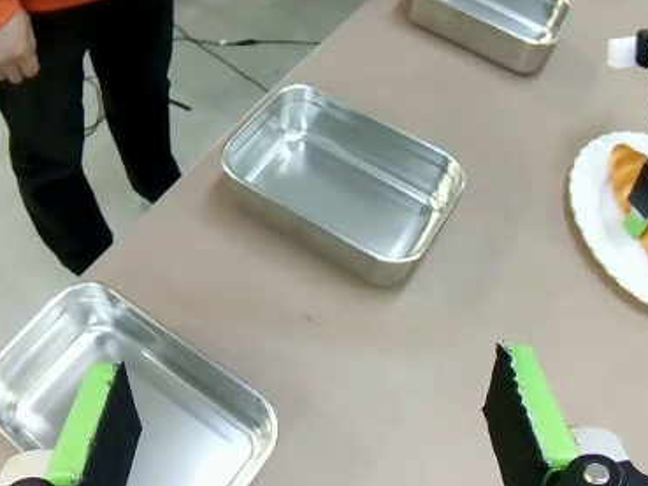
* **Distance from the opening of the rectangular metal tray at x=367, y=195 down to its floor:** 5.0 cm
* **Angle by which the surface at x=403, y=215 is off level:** 4°
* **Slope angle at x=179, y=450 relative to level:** 1°
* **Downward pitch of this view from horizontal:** 57°
